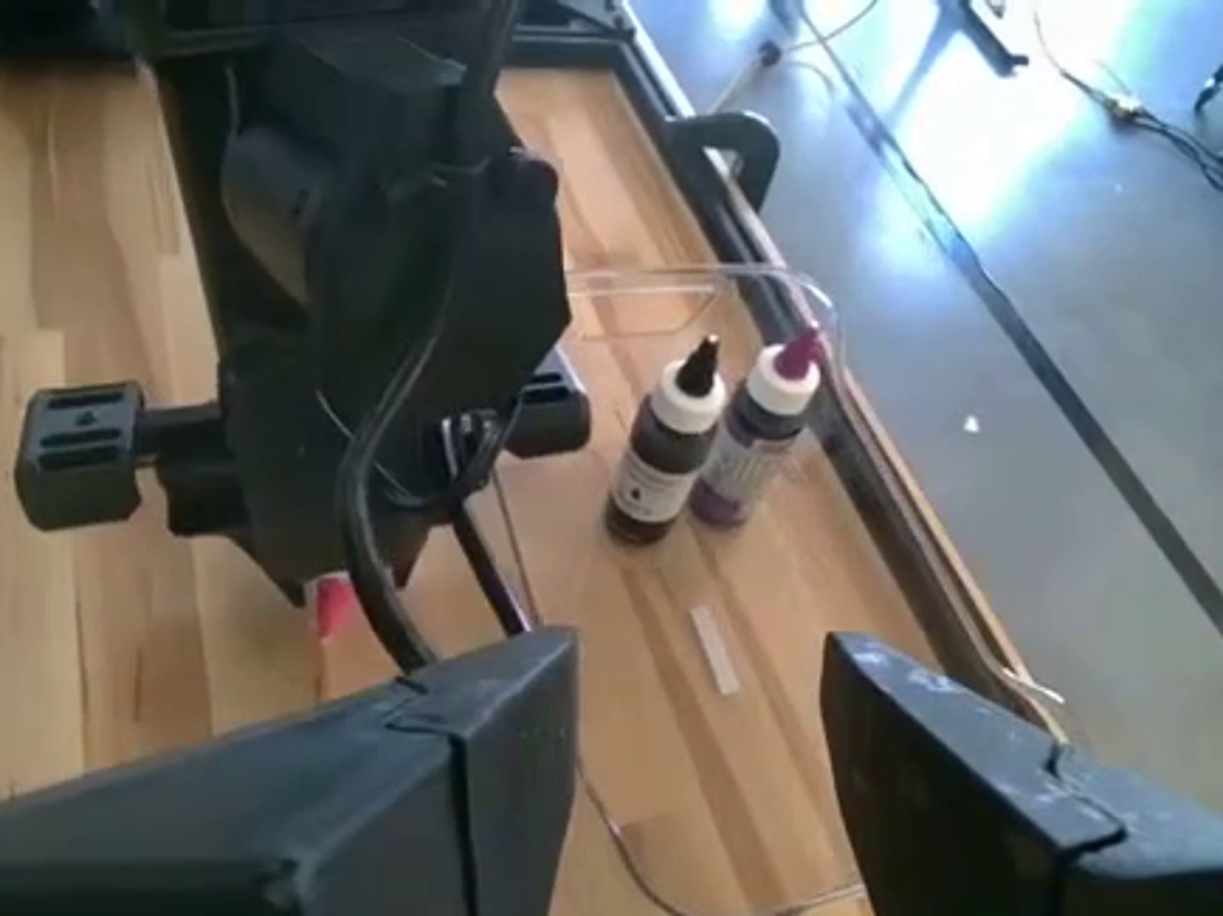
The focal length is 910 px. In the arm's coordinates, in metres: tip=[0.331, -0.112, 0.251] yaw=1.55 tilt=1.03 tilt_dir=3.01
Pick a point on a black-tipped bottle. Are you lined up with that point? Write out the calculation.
Black-tipped bottle: pixel (686, 398)
Where the gripper would land, going straight down: below the picture
Gap right in the picture ≈ 0.044 m
Gap up in the picture ≈ 0.210 m
Picture right, in the arm's axes = (cos(yaw), sin(yaw)) = (cos(1.55), sin(1.55)) = (0.021, 1.000)
Picture up, in the arm's axes = (-sin(yaw), cos(yaw)) = (-1.000, 0.021)
Move = gap right · picture right + gap up · picture up = 0.044 · (0.021, 1.000) + 0.210 · (-1.000, 0.021) = (-0.209, 0.048) m
New position = tip + move = (0.331, -0.112) + (-0.209, 0.048) = (0.122, -0.064) m
Distance to move = √((-0.209)² + 0.048²) = 0.214 m
Lined up (within 0.02 m)? 0.214 ≥ 0.02, so no
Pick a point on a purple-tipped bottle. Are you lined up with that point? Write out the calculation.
Purple-tipped bottle: pixel (767, 412)
Where the gripper would land, going straight down: below the picture
Gap right in the picture ≈ 0.083 m
Gap up in the picture ≈ 0.223 m
Picture right, in the arm's axes = (cos(yaw), sin(yaw)) = (cos(1.55), sin(1.55)) = (0.021, 1.000)
Picture up, in the arm's axes = (-sin(yaw), cos(yaw)) = (-1.000, 0.021)
Move = gap right · picture right + gap up · picture up = 0.083 · (0.021, 1.000) + 0.223 · (-1.000, 0.021) = (-0.221, 0.088) m
New position = tip + move = (0.331, -0.112) + (-0.221, 0.088) = (0.110, -0.024) m
Distance to move = √((-0.221)² + 0.088²) = 0.238 m
Lined up (within 0.02 m)? 0.238 ≥ 0.02, so no
